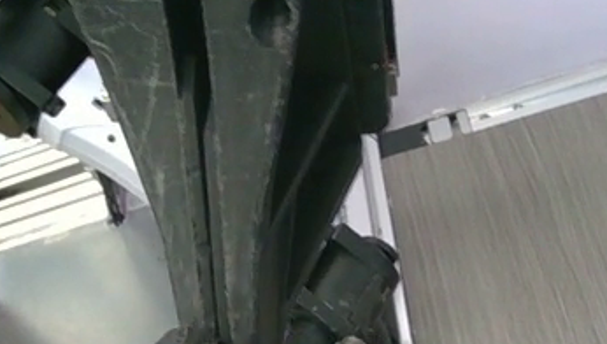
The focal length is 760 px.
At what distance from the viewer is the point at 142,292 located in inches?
29.61

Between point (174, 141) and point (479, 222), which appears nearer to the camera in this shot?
point (174, 141)

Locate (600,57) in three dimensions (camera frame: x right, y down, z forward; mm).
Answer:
(304, -115, 805)

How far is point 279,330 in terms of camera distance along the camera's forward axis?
157 millimetres

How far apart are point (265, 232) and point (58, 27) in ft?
1.17

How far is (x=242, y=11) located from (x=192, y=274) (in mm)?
51

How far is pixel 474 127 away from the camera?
76.1cm

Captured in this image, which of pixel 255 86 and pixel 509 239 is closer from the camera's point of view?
pixel 255 86

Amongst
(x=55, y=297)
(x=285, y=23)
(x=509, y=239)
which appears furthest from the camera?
(x=55, y=297)

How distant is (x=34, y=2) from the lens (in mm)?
459

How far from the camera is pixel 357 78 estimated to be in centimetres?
18.2

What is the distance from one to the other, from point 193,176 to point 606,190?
0.57 metres

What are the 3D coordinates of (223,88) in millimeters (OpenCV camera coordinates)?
(-15, -15, 144)

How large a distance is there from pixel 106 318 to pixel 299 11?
0.66 m

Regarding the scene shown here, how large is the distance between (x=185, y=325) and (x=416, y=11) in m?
0.65

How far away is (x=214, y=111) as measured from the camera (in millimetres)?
145

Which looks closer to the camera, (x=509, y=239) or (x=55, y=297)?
(x=509, y=239)

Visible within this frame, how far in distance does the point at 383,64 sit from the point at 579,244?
19.27 inches

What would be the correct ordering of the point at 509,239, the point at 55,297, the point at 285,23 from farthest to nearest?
the point at 55,297 > the point at 509,239 > the point at 285,23

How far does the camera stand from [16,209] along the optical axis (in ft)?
3.00

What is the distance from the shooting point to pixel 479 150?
0.72 meters

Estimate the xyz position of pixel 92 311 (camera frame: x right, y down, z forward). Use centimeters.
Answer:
(-21.7, 14.3, 75.9)

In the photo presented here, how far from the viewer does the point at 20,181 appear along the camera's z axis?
0.95 meters
